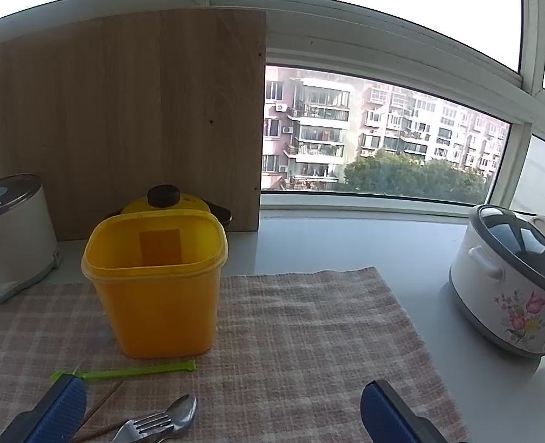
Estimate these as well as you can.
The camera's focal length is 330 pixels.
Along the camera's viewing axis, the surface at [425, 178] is 82.2 cm out.
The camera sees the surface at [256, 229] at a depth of 64.6 cm.
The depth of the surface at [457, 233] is 76.6 cm.
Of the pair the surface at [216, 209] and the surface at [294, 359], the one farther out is the surface at [216, 209].
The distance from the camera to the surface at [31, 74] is 42.4 cm.
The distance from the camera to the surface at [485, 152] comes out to 82.4 cm.
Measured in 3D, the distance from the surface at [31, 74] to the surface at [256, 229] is 52.0 cm.
